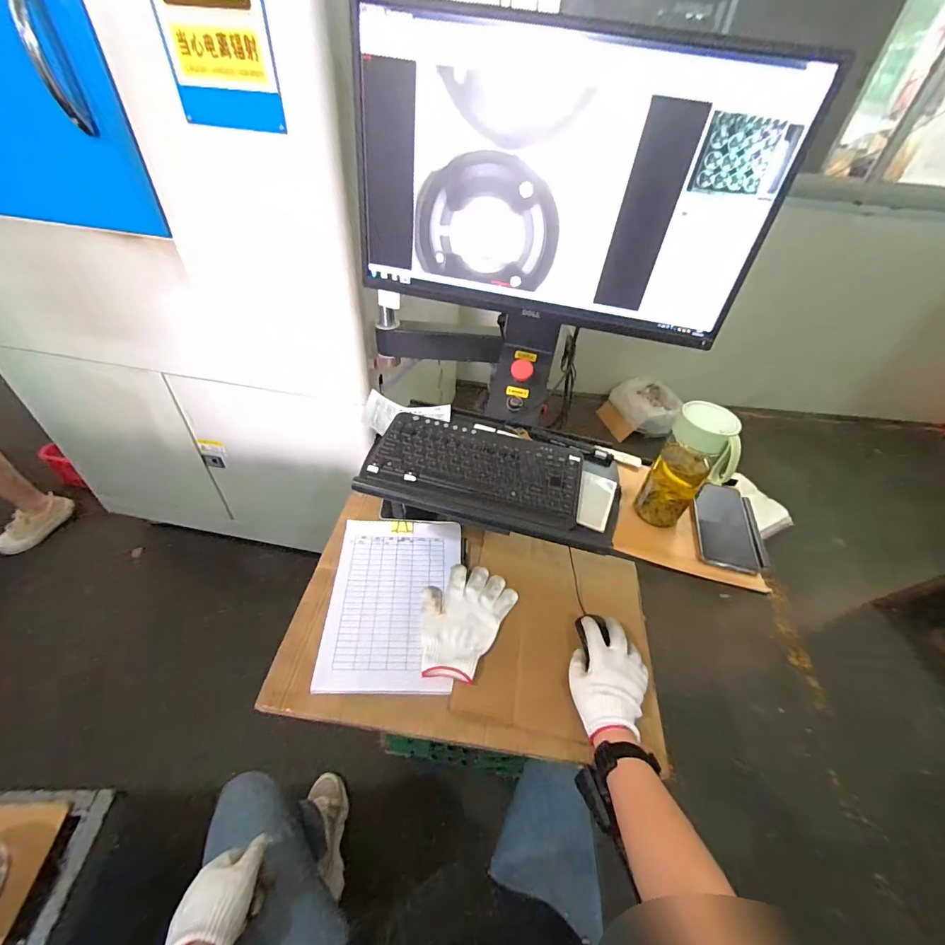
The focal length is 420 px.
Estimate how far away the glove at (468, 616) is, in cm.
67.6
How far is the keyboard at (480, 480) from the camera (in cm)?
65.9
